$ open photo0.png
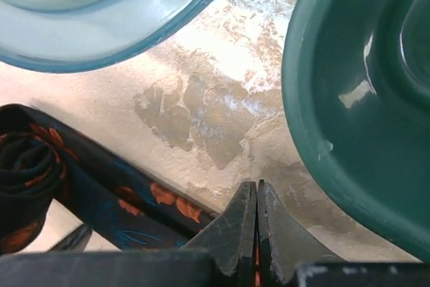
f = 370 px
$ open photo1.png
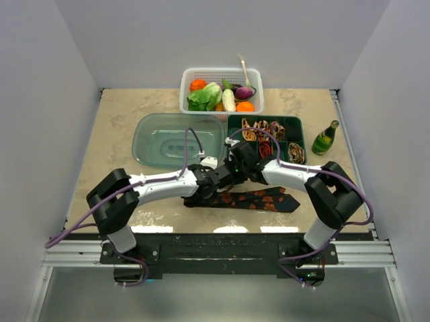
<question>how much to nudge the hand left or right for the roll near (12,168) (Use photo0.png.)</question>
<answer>Left 0.12 meters</answer>
